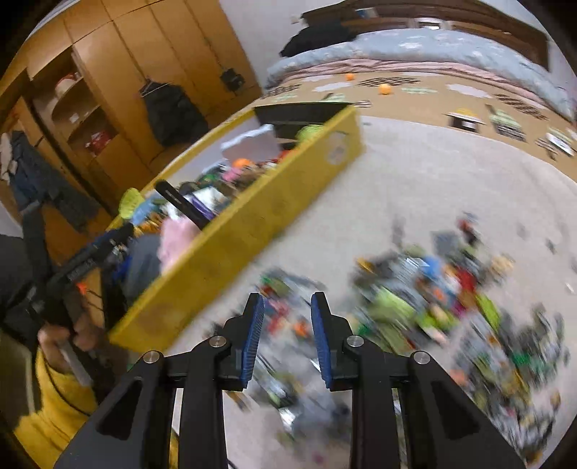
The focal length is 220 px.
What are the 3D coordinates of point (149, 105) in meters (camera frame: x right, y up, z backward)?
(-1.166, 1.148, -1.309)

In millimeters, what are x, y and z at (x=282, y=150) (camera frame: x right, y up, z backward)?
(-15, 203, -458)

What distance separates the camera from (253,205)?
9.91 inches

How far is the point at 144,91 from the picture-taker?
4.040 feet

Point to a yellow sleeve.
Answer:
(54, 408)

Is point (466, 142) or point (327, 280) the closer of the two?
point (327, 280)

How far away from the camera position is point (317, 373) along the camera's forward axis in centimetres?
18.3

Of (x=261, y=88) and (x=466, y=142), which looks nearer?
(x=466, y=142)

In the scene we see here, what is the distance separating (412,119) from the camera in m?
0.413

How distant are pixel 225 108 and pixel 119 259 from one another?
223.4 centimetres

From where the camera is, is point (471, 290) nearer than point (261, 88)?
Yes

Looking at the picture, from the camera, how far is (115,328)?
189mm

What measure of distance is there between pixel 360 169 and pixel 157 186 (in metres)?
0.301

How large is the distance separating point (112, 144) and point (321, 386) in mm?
2133

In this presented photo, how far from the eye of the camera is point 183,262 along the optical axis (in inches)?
8.54

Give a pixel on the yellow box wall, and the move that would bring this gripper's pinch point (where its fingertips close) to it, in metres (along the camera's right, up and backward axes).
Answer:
[260, 224], offset (-0.037, 0.060, -0.148)

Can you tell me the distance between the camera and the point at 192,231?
25.0 centimetres

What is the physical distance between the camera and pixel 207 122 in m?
1.799

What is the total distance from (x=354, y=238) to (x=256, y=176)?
152mm
